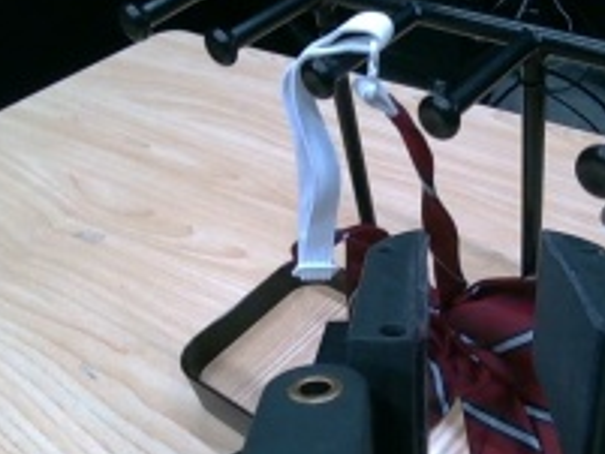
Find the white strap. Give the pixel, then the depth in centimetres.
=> column 320, row 142, 21.5 cm
